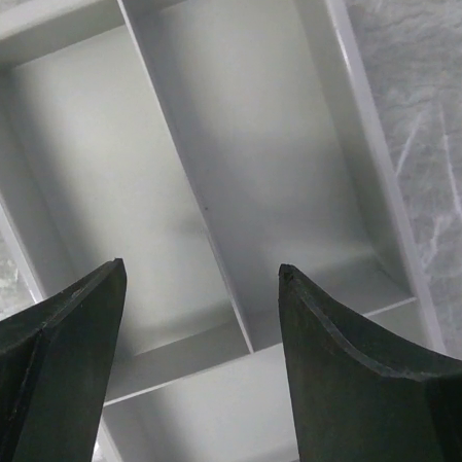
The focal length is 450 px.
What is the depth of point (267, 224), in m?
0.199
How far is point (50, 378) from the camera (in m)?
0.084
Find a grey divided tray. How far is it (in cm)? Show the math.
Pixel: (157, 96)
Endpoints: (28, 287), (384, 142)
Size in pixels = √((384 - 28)² + (287 - 142)²) = 384 px
Real size ≈ 14.3 cm
Distance from the camera = focal length × real size / size in pixels = 450 × 14.3 / 384 = 16.8 cm
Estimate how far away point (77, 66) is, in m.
0.186
